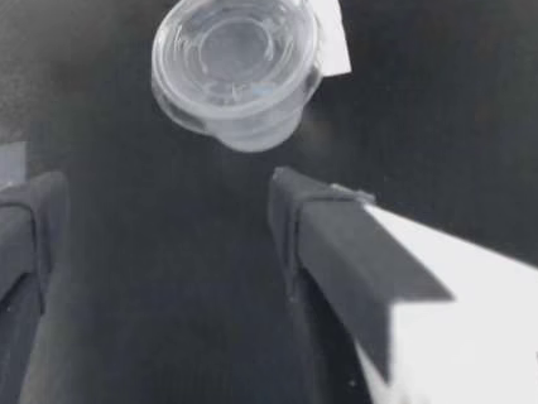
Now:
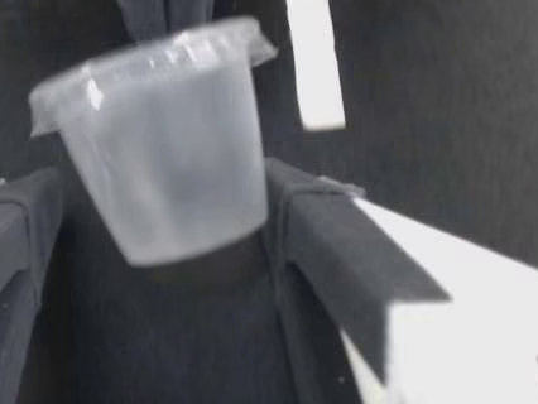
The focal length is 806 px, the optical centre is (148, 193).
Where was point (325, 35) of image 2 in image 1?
[335, 13]
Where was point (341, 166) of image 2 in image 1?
[349, 97]
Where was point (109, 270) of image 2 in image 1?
[188, 180]
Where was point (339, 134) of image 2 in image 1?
[348, 80]
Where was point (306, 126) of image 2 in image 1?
[323, 74]
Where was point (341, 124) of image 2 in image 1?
[349, 72]
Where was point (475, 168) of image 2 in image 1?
[446, 89]
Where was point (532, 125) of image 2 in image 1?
[486, 57]
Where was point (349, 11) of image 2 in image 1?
out of view
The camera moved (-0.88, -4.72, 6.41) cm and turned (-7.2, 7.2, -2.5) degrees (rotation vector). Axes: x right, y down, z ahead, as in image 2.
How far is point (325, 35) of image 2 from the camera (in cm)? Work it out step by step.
In image 1: (335, 13)
Lens distortion: small
Without the rotation = (335, 13) rotated by (7.2, -7.2, 2.5) degrees = (245, -85)
Shift in y = -85 - 35 = -120 px
Pixels from centre = -85 - 193 = -278 px
Depth = (focal length * move down - pixels from centre * move ahead) / shift = (806 * (-4.72) - (-278) * 6.41) / (-120) = (-3804.32 - (-1781.98)) / (-120) = -2022.34 / (-120) = 16.9 cm
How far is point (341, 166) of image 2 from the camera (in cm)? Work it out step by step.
In image 1: (349, 97)
Lens distortion: small
Without the rotation = (349, 97) rotated by (7.2, -7.2, 2.5) degrees = (253, 2)
Shift in y = 2 - 166 = -164 px
Pixels from centre = 2 - 193 = -191 px
Depth = (focal length * move down - pixels from centre * move ahead) / shift = (806 * (-4.72) - (-191) * 6.41) / (-164) = (-3804.32 - (-1224.31)) / (-164) = -2580.01 / (-164) = 15.7 cm
